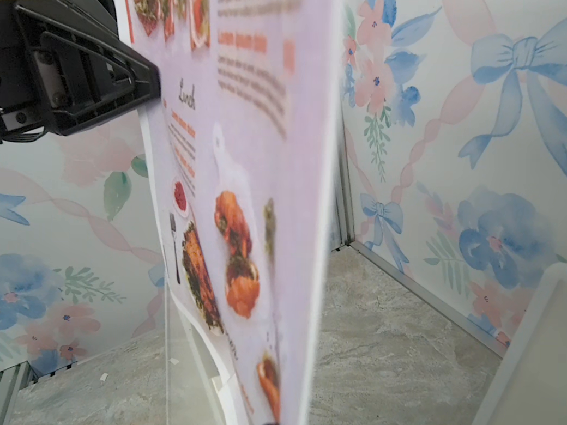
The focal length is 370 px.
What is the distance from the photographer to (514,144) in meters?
0.454

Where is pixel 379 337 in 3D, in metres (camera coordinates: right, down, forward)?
(0.159, 0.194, 0.591)

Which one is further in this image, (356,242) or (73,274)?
(356,242)

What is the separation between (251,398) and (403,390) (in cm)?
44.5

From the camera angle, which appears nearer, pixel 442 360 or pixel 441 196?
pixel 442 360

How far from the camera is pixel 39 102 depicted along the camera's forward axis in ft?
0.694

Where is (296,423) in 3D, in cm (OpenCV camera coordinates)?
(0.3, 4.5, 8.1)

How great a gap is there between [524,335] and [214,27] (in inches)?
10.50

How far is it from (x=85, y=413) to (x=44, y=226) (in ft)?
0.999

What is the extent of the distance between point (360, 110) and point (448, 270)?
0.327 m

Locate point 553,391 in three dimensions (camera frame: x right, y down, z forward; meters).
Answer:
(0.176, 0.109, 0.228)

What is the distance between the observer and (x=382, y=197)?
0.740m

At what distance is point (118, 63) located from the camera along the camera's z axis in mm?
193

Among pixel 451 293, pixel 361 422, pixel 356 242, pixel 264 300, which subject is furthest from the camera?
pixel 356 242

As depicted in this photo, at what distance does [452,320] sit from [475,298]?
0.176 ft

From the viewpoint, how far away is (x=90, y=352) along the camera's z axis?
753 millimetres

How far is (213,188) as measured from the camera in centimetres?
14.5

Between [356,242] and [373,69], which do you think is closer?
[373,69]

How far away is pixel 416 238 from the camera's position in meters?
0.675

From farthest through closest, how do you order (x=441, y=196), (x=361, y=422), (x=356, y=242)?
(x=356, y=242) → (x=441, y=196) → (x=361, y=422)

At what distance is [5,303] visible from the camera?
666mm

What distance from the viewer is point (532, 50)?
0.409 metres

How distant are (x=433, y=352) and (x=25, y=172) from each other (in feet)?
2.327
